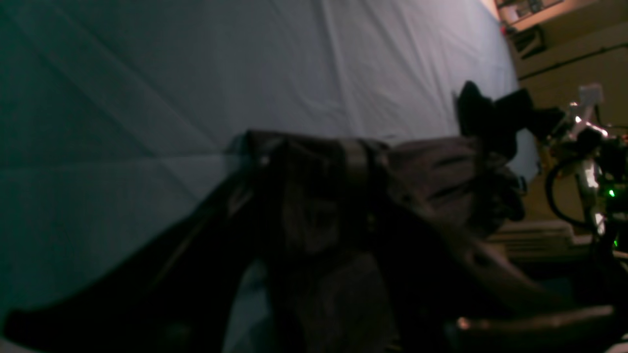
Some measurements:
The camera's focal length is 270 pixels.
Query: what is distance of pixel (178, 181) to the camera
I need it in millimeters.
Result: ~155 mm.
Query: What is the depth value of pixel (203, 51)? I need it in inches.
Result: ~7.1 in.
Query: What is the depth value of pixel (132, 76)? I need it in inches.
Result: ~5.9 in.
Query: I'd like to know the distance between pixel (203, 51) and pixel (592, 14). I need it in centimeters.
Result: ~336.0 cm.
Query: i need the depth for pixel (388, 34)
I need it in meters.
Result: ~0.374 m.
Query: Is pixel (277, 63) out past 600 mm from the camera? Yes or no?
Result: No.
